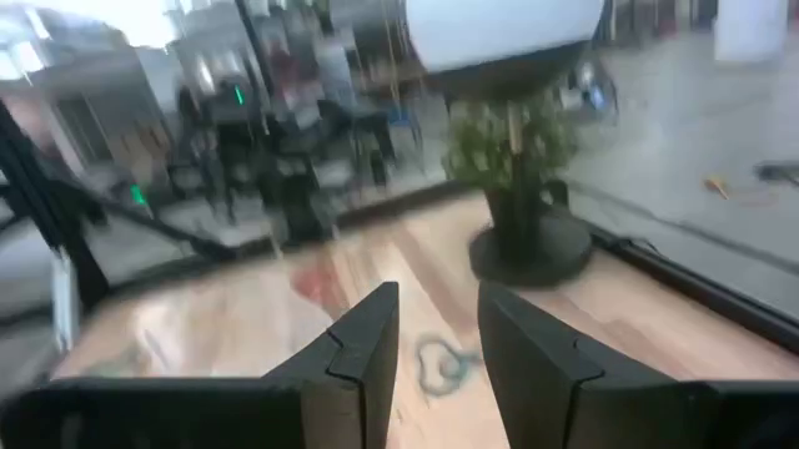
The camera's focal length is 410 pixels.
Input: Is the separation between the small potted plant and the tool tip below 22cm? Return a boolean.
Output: False
